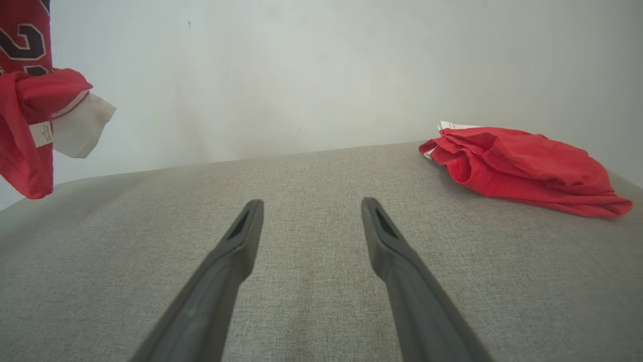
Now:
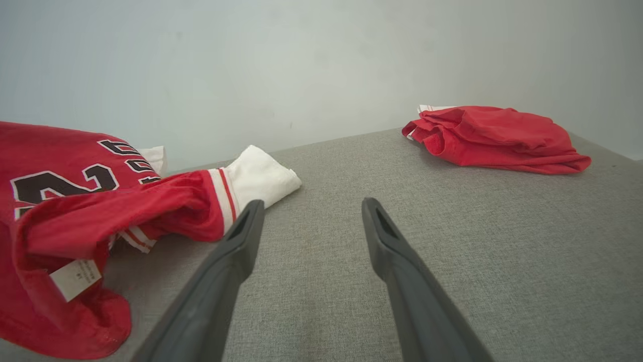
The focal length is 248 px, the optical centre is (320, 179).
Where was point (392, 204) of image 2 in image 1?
[408, 237]
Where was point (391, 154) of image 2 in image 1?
[407, 174]
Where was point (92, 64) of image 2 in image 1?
[97, 48]
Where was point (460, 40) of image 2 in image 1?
[486, 53]
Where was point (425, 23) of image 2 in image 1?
[451, 33]
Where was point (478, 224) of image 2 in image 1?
[507, 273]
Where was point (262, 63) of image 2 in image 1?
[275, 60]
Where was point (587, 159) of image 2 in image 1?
[628, 202]
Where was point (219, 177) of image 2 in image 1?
moved
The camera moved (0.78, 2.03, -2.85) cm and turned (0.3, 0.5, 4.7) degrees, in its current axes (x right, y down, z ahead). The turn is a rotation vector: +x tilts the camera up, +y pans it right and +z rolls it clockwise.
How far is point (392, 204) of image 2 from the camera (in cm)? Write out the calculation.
In image 1: (408, 237)
Lens distortion: small
Without the rotation = (408, 237) rotated by (-0.3, -0.5, -4.7) degrees = (410, 231)
Disparity in y = 231 - 204 = 27 px
Pixels from centre = 231 - 179 = 52 px
Depth = (focal length × move down - pixels from centre × move ahead) / disparity = (248 × 2.03 - 52 × (-2.85)) / 27 = (503.44 - (-148.2)) / 27 = 651.64 / 27 = 24.1 cm
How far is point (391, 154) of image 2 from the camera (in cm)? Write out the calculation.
In image 1: (407, 174)
Lens distortion: small
Without the rotation = (407, 174) rotated by (-0.3, -0.5, -4.7) degrees = (404, 168)
Disparity in y = 168 - 154 = 14 px
Pixels from centre = 168 - 179 = -11 px
Depth = (focal length × move down - pixels from centre × move ahead) / disparity = (248 × 2.03 - (-11) × (-2.85)) / 14 = (503.44 - 31.35) / 14 = 472.09 / 14 = 33.7 cm
